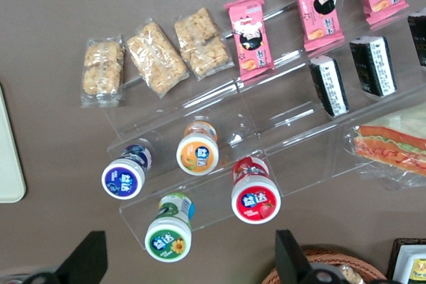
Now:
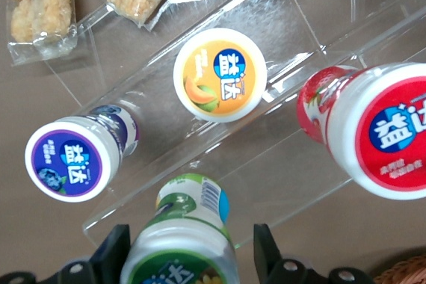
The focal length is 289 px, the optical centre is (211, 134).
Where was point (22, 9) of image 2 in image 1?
[91, 73]
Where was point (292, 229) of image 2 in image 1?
[236, 223]
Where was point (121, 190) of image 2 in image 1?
hidden
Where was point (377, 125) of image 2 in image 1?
[244, 198]
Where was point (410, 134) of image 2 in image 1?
[254, 203]
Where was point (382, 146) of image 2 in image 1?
[245, 205]
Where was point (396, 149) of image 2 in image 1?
[249, 206]
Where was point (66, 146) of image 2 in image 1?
[122, 174]
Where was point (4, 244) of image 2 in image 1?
[49, 205]
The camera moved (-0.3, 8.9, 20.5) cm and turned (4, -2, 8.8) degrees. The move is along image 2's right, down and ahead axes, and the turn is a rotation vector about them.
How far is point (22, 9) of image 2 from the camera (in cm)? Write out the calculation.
Match in image 1: (91, 73)
Lens distortion: small
Without the rotation = (91, 73) rotated by (-4, 2, -8.8) degrees = (98, 112)
Shift in y = 112 - 9 = 103 px
Pixels from centre = 112 - 134 = -22 px
Depth = (focal length · move down - pixels from centre · move ahead) / shift = (289 · 8.9 - (-22) · 20.5) / 103 = (2572.1 - (-451)) / 103 = 3023.1 / 103 = 29.4 cm
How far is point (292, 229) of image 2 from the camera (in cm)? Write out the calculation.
Match in image 1: (236, 223)
Lens distortion: small
Without the rotation = (236, 223) rotated by (-4, 2, -8.8) degrees = (262, 240)
Shift in x = 262 - 292 = -30 px
Pixels from centre = 262 - 211 = 51 px
Depth = (focal length · move right - pixels from centre · move ahead) / shift = (289 · (-0.3) - 51 · 20.5) / (-30) = (-86.7 - 1045.5) / (-30) = -1132.2 / (-30) = 37.7 cm
